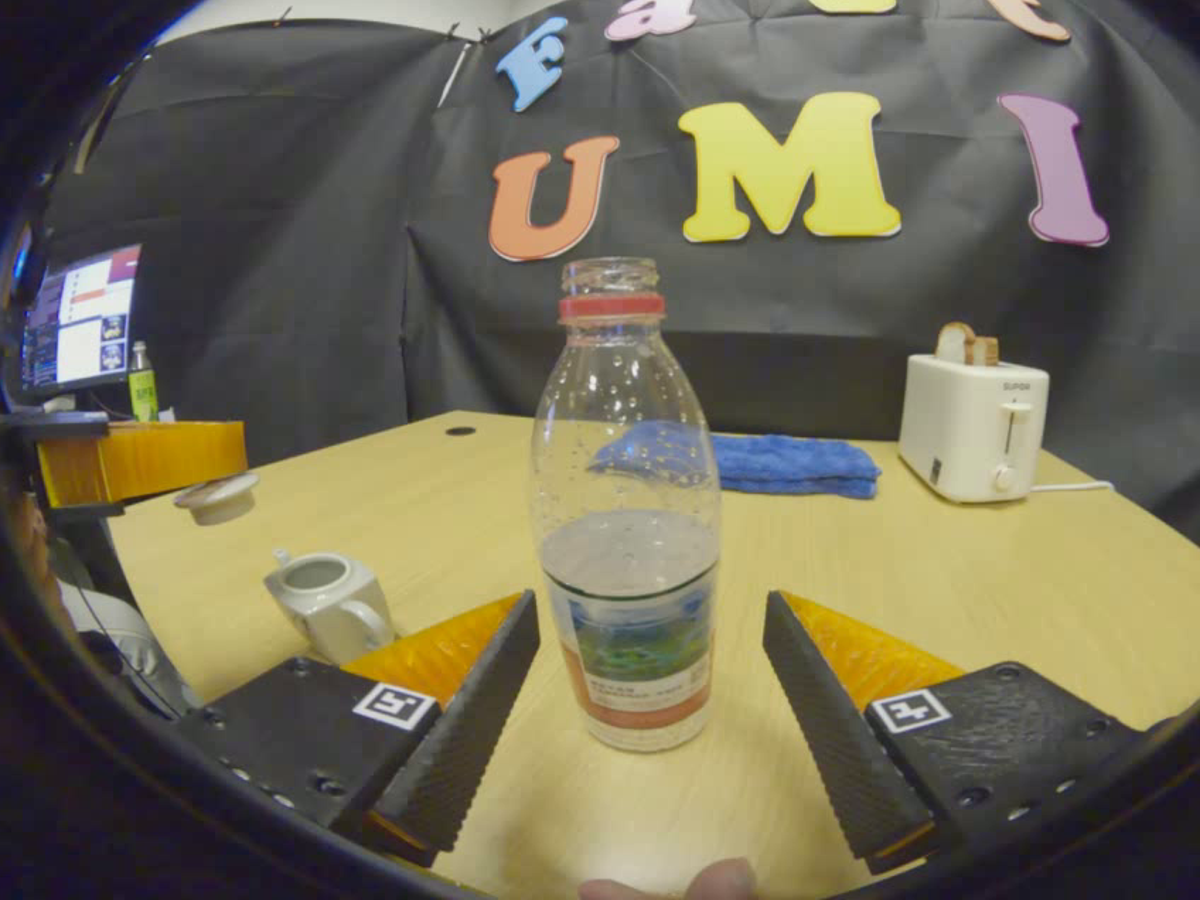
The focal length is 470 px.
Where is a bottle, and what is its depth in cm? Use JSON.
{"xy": [621, 449], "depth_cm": 12.0}
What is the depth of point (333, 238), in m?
0.803
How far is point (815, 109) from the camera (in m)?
0.517
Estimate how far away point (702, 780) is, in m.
0.138
